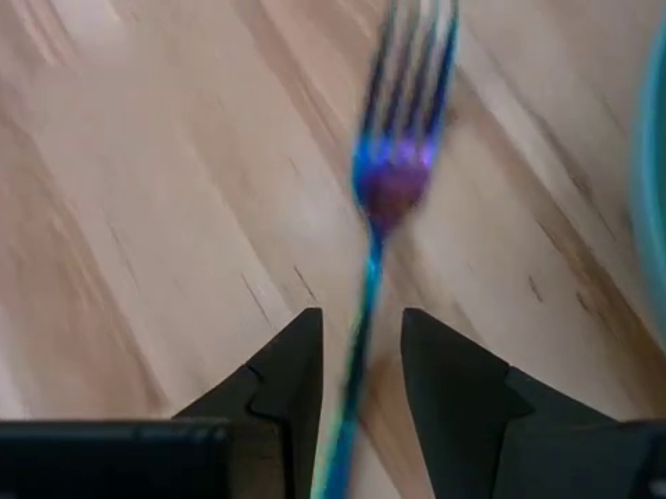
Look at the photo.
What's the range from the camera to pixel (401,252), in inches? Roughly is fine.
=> It's about 6 inches away.
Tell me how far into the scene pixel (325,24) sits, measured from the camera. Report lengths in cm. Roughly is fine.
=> I'd say 15 centimeters.
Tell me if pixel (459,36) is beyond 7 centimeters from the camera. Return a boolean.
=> True
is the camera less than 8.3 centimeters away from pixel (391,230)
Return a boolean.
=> False
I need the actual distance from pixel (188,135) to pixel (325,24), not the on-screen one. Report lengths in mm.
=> Around 61 millimeters.
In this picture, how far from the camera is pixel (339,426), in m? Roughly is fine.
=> 0.13 meters or so.
